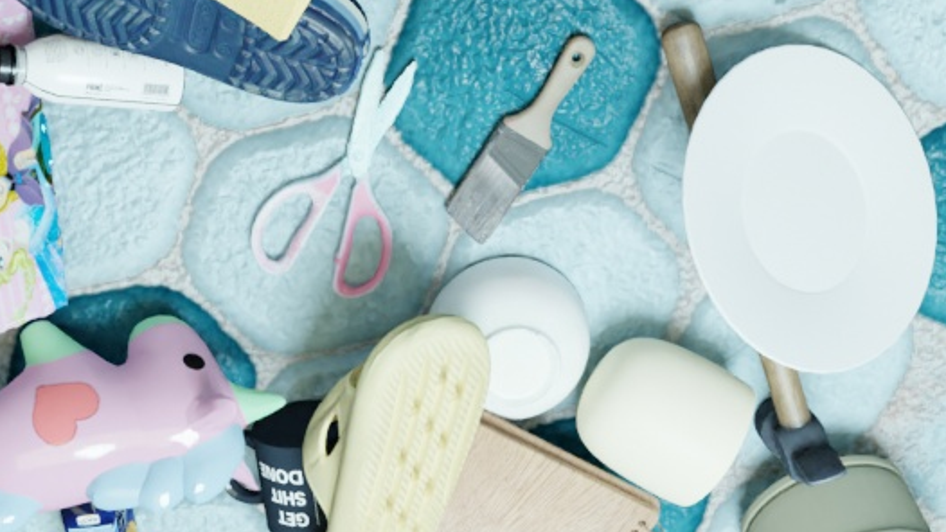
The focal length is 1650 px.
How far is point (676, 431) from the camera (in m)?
1.094
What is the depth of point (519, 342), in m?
1.091
